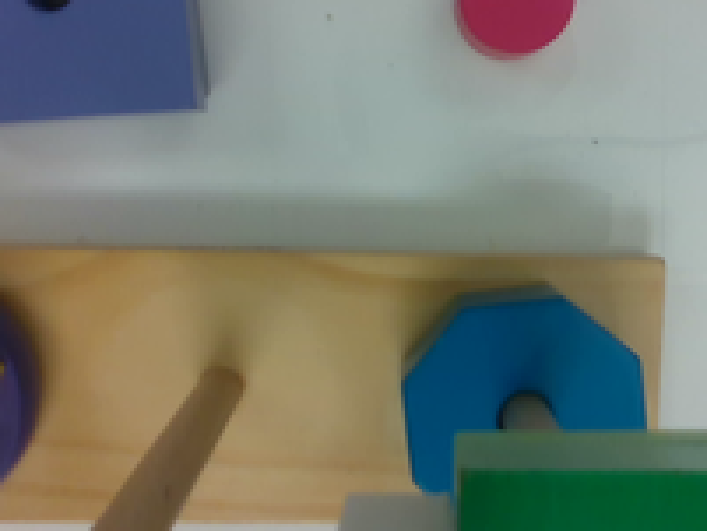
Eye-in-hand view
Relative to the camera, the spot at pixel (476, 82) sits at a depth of 34.6 centimetres.
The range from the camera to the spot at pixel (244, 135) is 35.1 centimetres.
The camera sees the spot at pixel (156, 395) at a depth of 34.4 centimetres.
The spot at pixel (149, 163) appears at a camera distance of 35.4 centimetres.
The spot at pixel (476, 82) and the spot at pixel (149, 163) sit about 10.9 centimetres from each other.
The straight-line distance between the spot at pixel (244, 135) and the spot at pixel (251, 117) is 0.6 centimetres.
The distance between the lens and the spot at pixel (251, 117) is 35.1 centimetres.
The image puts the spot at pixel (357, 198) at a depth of 35.2 centimetres.
